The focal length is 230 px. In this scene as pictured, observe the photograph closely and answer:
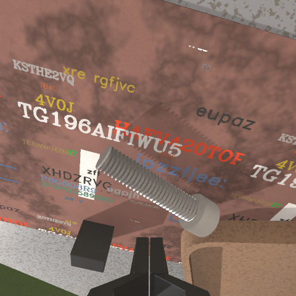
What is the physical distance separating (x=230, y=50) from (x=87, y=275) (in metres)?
0.37

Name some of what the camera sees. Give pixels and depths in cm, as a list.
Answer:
- bolt (161, 192): 16.7 cm
- tray (264, 263): 25.0 cm
- block (91, 246): 22.4 cm

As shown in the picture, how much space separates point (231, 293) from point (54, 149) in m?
0.31

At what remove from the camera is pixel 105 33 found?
4.78 inches

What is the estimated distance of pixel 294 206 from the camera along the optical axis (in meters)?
0.19

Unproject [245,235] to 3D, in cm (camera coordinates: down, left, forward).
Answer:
(7.7, -8.6, 19.9)

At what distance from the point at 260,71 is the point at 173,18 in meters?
0.06

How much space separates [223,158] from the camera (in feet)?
0.55

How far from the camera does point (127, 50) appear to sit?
126mm

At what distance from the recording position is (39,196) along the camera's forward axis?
22.7 cm

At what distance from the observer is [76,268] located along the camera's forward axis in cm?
33.7

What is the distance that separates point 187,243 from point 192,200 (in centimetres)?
6.2

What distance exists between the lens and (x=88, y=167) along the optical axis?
0.626ft

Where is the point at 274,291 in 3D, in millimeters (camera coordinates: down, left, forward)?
(187, -163, 294)

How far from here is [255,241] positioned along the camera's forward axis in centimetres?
19.3

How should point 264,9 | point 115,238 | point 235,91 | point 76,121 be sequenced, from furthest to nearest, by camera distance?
point 115,238, point 76,121, point 235,91, point 264,9

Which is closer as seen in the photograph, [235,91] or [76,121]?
[235,91]
